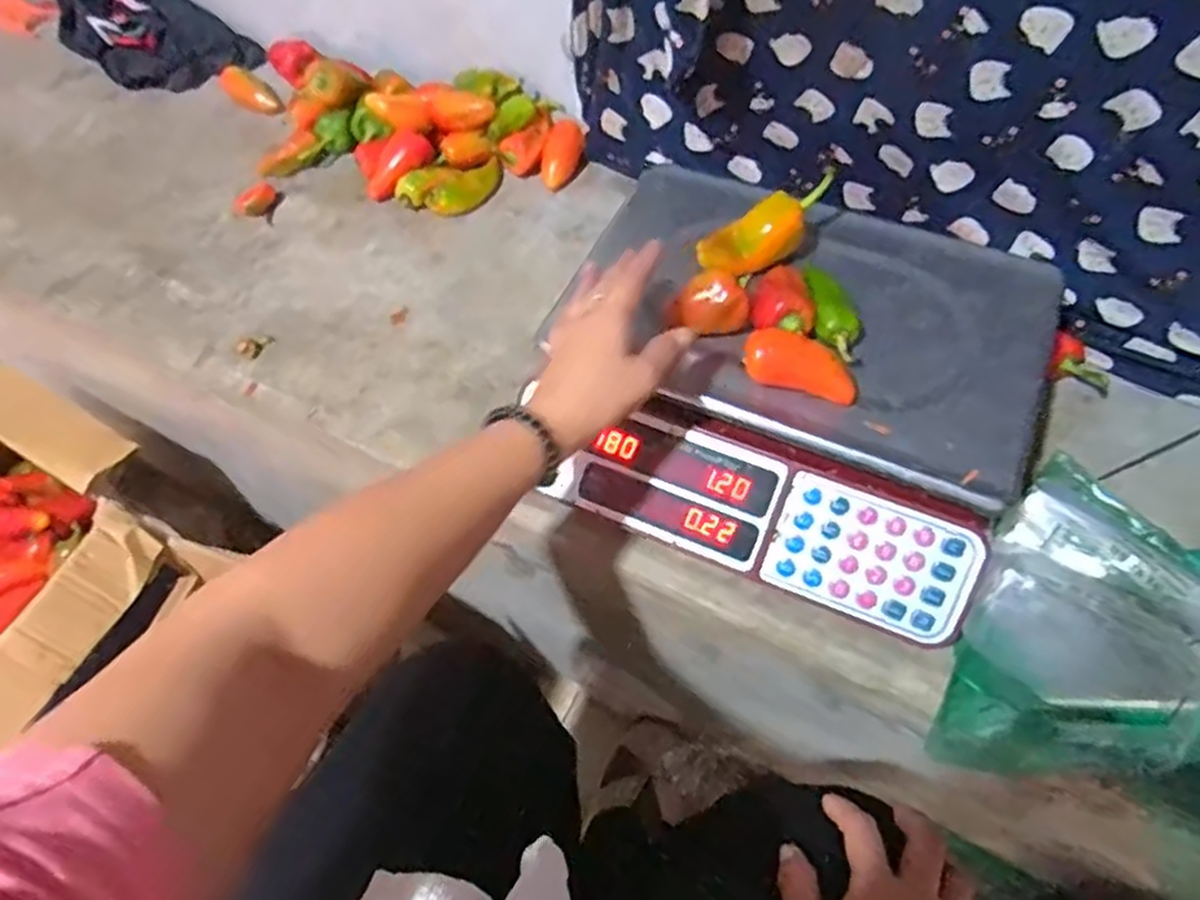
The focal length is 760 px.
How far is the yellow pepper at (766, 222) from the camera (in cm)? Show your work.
Edge pixels: (697, 262), (836, 171)
Physical size ≈ 12.6 cm
Apparent size = sqrt((836 - 697)^2 + (262 - 171)^2) = 166 px
Depth = focal length * physical size / apparent size = 760 * 12.6 / 166 = 57.7 cm
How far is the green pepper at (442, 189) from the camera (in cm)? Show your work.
Edge pixels: (394, 196), (501, 180)
Physical size ≈ 11.5 cm
Apparent size = sqrt((501 - 394)^2 + (196 - 180)^2) = 108 px
Depth = focal length * physical size / apparent size = 760 * 11.5 / 108 = 80.9 cm
